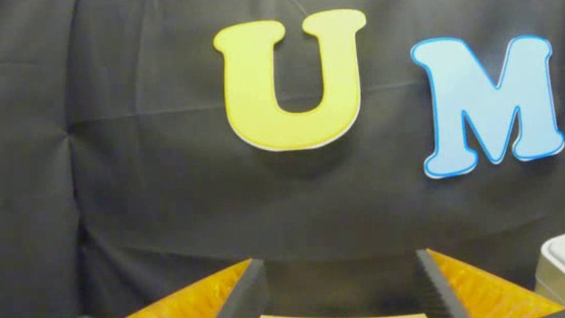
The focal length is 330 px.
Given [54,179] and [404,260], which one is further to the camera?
[54,179]

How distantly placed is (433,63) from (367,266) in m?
0.648

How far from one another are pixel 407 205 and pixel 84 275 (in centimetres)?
124.1

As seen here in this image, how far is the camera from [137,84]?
3.229 feet

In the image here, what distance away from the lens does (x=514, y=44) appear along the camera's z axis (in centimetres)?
66.0

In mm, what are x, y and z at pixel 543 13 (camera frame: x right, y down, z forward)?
(739, -447, 621)

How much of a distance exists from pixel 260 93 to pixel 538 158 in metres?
0.797

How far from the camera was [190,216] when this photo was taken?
97.1 cm

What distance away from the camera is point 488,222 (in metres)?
0.746

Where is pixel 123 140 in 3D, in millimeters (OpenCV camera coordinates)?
(-537, -54, 1014)

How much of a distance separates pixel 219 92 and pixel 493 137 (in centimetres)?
76.4

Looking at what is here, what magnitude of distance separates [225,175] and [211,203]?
0.109 meters

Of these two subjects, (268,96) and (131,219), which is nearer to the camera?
(268,96)

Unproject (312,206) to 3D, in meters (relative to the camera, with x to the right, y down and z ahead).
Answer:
(0.078, 0.146, 0.867)

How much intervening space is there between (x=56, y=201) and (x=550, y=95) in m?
1.649

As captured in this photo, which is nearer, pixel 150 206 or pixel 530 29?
pixel 530 29

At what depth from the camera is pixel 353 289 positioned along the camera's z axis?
2.840 feet

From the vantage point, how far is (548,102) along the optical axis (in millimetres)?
649

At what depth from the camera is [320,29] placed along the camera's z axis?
2.655 feet

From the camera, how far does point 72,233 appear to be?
1.068 meters

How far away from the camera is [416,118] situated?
0.773 m
